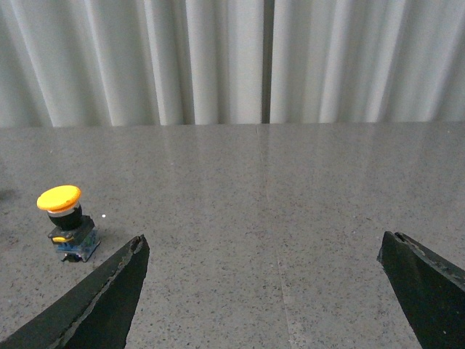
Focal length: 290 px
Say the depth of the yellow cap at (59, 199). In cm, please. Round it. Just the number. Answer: 28
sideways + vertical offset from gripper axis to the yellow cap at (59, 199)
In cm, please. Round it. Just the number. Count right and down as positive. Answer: -18, 9
